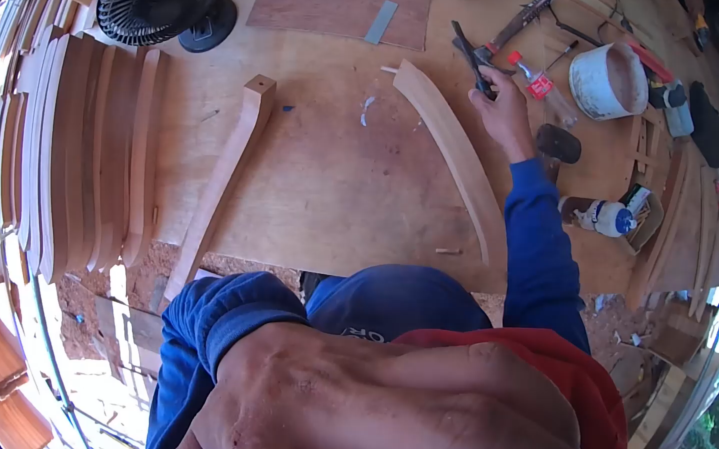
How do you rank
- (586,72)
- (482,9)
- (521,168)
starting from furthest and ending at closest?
(482,9), (586,72), (521,168)

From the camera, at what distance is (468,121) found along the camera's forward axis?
0.52 metres

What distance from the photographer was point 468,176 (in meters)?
0.51

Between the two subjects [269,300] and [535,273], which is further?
[535,273]

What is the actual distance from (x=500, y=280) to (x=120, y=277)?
1883mm

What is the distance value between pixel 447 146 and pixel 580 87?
33.7 cm

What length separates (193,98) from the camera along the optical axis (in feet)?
1.79

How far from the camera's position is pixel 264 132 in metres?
0.56

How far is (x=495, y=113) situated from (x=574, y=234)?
373 mm

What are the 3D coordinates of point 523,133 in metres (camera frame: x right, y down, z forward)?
(0.219, -0.116, 0.352)

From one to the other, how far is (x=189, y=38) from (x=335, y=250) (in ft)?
1.86

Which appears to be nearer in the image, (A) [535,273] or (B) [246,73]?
(A) [535,273]

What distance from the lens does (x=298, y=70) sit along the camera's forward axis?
535 millimetres

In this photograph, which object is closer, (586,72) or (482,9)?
(586,72)

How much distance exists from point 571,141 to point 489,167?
0.20 metres

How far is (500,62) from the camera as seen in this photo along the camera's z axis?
49.2cm

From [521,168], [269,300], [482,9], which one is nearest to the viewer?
[269,300]

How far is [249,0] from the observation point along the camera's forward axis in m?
0.50

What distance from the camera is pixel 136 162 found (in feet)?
1.74

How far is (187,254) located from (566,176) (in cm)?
78.2

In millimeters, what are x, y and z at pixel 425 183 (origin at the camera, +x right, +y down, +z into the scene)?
(123, -75, 563)

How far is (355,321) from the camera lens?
31.9 centimetres

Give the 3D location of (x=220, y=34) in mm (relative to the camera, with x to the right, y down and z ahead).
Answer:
(-289, -405, 514)
